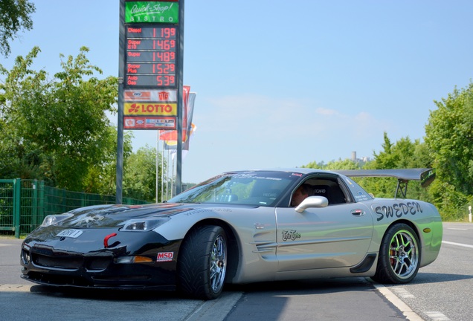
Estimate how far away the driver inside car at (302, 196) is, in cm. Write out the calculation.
Edge pixels: (290, 203), (311, 187)
True span ≈ 27.6 cm
Span in pixels = √((311 − 290)² + (203 − 187)²) = 26 px
Focal length ≈ 740 px
Depth = focal length × true span ÷ span in pixels = 740 × 27.6 ÷ 26 = 785.5 cm
